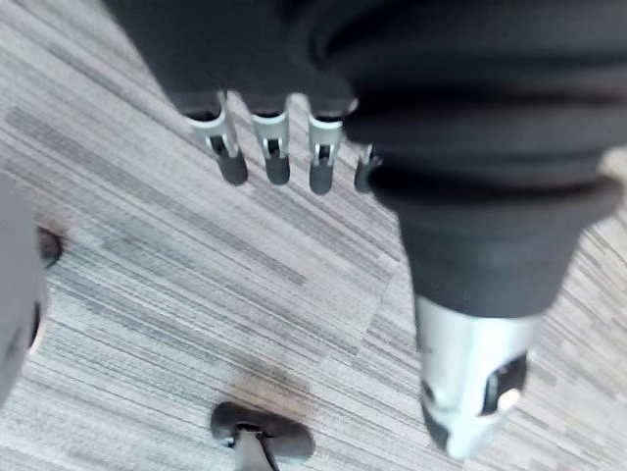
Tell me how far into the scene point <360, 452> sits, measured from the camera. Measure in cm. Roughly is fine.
57
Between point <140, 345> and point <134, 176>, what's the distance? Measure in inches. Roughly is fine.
11
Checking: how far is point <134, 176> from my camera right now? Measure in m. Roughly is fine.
0.48
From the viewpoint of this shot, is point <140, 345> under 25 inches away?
Yes
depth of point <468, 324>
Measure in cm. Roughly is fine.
10
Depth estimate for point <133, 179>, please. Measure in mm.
484
